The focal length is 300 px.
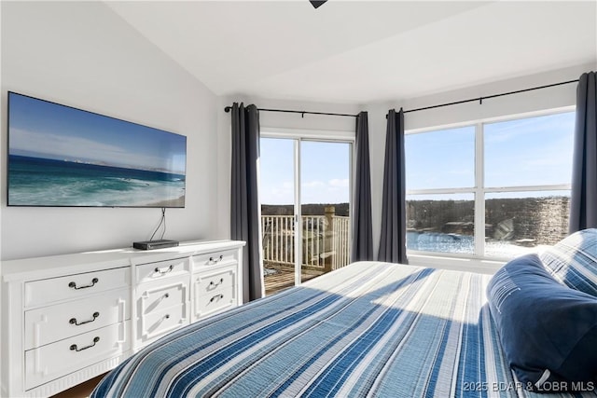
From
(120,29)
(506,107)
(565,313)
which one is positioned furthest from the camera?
(506,107)

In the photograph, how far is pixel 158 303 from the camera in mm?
2203

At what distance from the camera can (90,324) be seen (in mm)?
1831

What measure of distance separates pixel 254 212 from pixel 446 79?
2.42m

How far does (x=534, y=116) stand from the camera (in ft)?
9.70

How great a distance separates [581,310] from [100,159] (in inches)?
106

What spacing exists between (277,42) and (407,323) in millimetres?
2419

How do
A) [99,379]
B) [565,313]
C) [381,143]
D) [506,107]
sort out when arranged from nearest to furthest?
[565,313] → [99,379] → [506,107] → [381,143]

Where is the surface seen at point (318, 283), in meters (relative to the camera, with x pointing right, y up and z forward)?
(0.11, -0.46, 1.63)

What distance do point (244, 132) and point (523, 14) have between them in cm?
254

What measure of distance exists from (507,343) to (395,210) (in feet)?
8.70

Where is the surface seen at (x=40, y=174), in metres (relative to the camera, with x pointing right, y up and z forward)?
(-1.65, 0.16, 1.94)

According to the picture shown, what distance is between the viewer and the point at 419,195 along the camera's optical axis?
3580mm

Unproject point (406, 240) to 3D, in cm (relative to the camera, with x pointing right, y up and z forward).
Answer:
(124, -48, 349)

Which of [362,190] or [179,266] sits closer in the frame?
[179,266]

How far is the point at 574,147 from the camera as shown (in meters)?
2.60

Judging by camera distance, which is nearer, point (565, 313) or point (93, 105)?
point (565, 313)

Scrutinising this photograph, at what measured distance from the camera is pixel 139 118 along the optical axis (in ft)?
8.45

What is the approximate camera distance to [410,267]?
2.04 m

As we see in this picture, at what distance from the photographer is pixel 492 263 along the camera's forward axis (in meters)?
3.05

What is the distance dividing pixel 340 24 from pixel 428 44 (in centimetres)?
76

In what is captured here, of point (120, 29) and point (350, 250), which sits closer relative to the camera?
point (120, 29)

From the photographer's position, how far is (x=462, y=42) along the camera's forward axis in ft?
7.94
